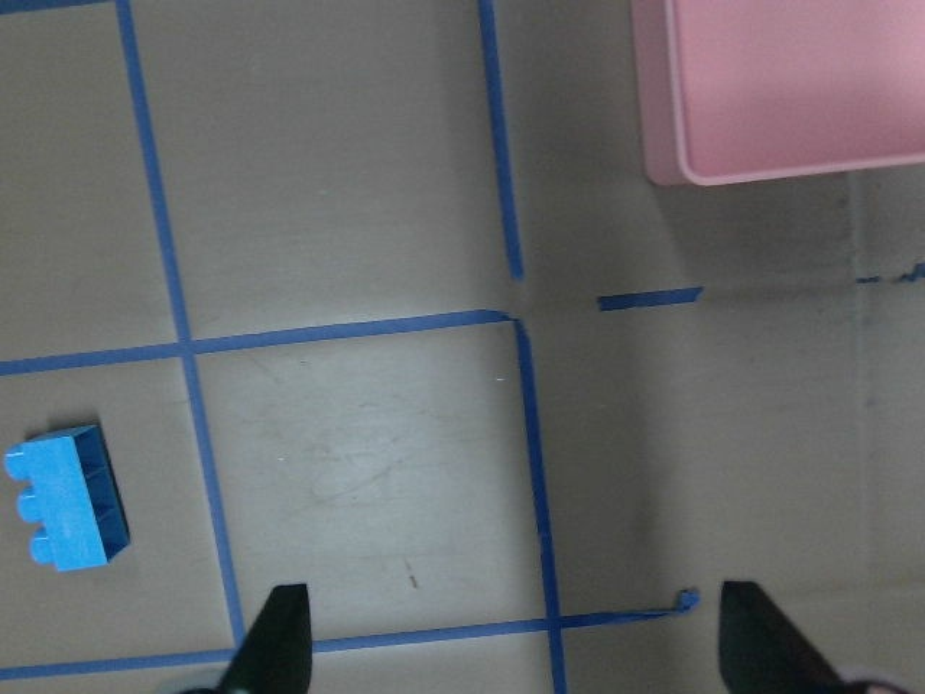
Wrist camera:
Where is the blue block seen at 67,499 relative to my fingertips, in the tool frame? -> Move 29.2 cm left, 8.1 cm down and 29.5 cm forward.
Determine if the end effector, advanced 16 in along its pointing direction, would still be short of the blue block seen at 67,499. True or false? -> False
